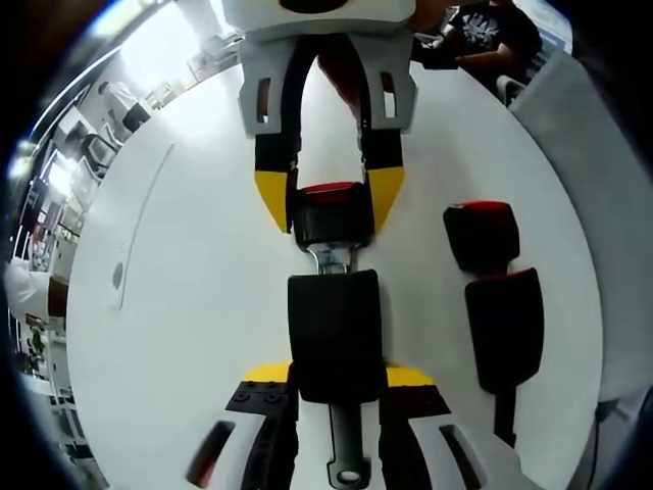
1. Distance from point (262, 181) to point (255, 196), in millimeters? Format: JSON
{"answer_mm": 59}
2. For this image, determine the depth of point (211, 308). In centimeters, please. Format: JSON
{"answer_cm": 14.9}
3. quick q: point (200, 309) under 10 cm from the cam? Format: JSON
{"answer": false}
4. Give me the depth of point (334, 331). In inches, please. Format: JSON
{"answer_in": 4.2}
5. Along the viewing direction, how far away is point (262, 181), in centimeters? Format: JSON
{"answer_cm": 12.4}
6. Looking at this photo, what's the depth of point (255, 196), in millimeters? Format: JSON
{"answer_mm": 177}
